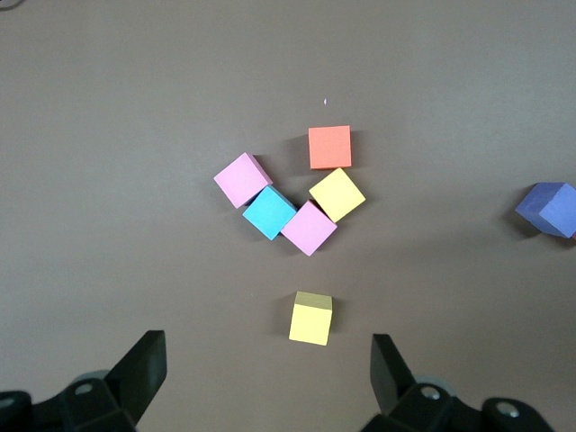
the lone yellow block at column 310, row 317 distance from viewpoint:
21.3 inches
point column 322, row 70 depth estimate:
22.1 inches
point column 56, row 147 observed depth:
23.6 inches
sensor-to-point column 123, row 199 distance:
23.8 inches
